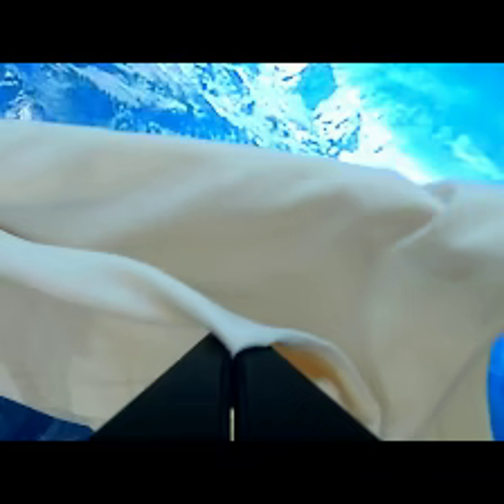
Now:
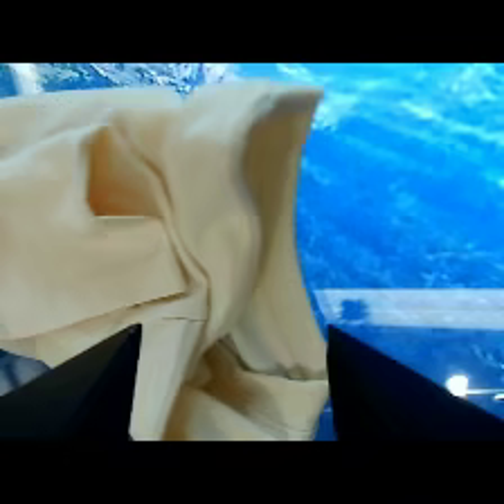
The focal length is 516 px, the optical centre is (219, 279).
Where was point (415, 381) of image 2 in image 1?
on the gripper
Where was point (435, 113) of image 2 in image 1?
out of view
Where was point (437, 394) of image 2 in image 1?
on the gripper
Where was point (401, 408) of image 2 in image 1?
on the gripper
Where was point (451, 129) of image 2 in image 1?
out of view
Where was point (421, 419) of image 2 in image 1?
on the gripper
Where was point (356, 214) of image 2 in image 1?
out of view
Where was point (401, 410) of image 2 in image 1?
on the gripper
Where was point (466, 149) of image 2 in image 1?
out of view
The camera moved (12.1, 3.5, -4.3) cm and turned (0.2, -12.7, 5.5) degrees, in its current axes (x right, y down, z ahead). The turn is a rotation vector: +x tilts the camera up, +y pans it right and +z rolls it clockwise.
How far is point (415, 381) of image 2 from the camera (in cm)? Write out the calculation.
Same point in image 1: it moves with the camera, so can't triangulate
Depth by eye ≈ 12.3 cm
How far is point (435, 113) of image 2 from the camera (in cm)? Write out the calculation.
Same point in image 1: out of view, so can't triangulate
Depth by eye ≈ 21.8 cm
